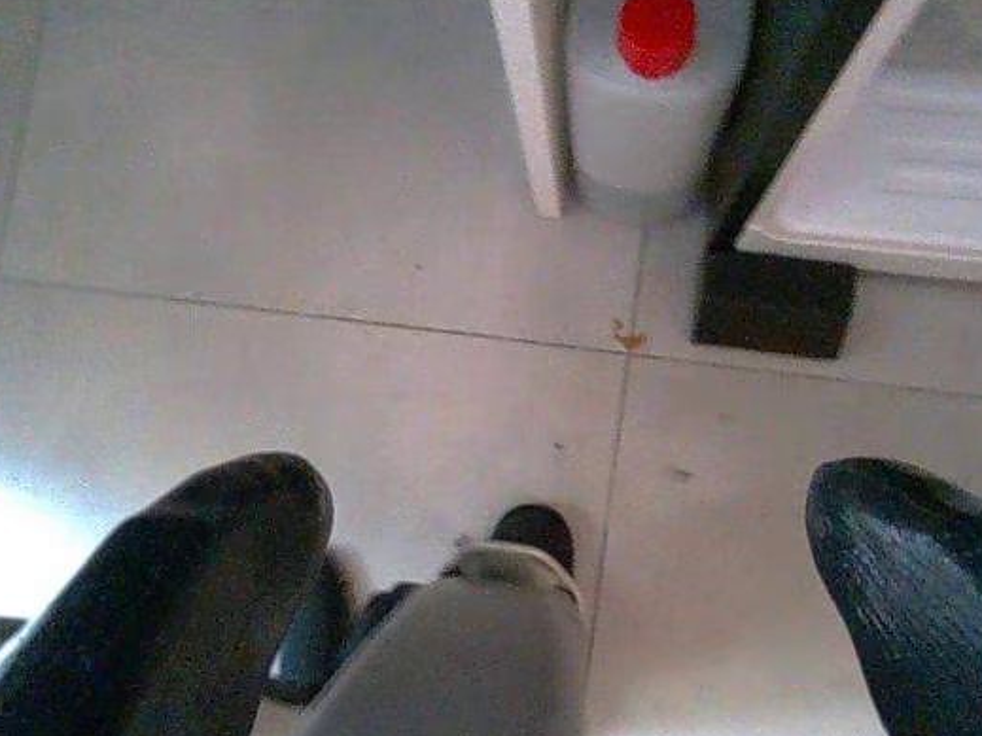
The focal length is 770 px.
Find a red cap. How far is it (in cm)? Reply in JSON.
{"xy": [657, 70], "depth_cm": 41.5}
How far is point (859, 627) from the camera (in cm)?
8.7
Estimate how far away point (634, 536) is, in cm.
60.8
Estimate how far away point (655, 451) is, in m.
0.61
